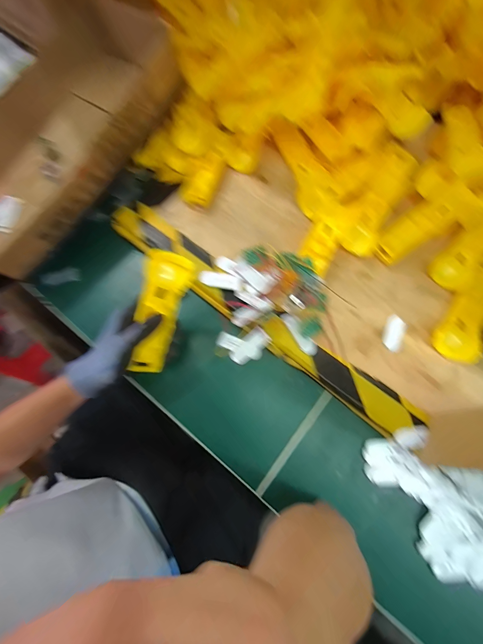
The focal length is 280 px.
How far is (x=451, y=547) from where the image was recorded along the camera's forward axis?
1.040 ft

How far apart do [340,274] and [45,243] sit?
42.6cm

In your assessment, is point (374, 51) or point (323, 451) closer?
point (323, 451)

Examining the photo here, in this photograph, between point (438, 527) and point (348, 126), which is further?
point (348, 126)

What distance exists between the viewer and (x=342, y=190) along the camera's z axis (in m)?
0.438

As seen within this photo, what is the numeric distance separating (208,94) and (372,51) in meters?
0.260

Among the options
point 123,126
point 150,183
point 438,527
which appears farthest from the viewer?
point 150,183

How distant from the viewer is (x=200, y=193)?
45.5 cm

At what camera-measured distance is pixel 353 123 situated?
42.4 centimetres

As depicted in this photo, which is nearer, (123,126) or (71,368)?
(71,368)

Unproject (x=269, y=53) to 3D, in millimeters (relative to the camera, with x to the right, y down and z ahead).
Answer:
(46, -444, 462)

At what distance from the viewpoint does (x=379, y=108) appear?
407mm

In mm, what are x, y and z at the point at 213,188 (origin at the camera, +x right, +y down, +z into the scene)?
(-45, -220, 459)

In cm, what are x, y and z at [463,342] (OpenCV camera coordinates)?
(29.3, 2.7, 36.9)

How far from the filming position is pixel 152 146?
1.569 ft

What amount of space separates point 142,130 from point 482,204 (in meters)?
0.515

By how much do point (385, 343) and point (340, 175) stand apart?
26.8 cm

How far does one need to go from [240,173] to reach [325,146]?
0.140m

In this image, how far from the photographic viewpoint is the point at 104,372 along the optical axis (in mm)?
340

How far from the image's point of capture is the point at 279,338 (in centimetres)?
38.9

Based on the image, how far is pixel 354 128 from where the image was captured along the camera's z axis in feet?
1.394

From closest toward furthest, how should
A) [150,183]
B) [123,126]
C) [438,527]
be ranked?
1. [438,527]
2. [123,126]
3. [150,183]

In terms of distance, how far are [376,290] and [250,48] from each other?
0.449 metres
